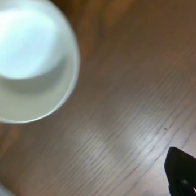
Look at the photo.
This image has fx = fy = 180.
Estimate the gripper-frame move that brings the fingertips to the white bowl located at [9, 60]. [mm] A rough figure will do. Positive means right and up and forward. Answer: (-74, +21, +128)
